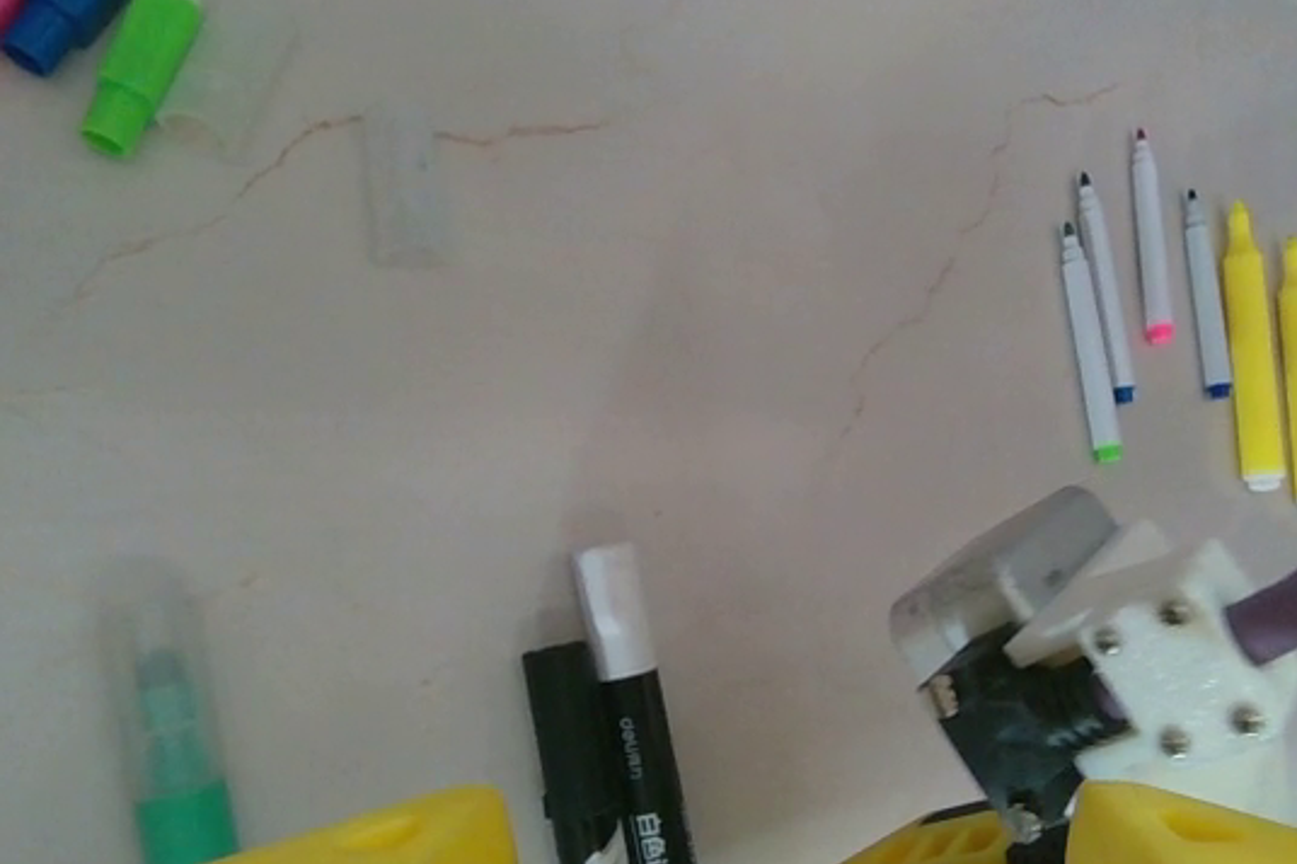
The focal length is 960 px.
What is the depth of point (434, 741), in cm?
20.9
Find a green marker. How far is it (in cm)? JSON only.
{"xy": [163, 18], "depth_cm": 19.1}
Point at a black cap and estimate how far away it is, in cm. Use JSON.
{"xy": [562, 674], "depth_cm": 21.5}
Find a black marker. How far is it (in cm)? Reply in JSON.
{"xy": [584, 799], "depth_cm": 21.2}
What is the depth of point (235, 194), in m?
0.204
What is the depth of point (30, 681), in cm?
17.3
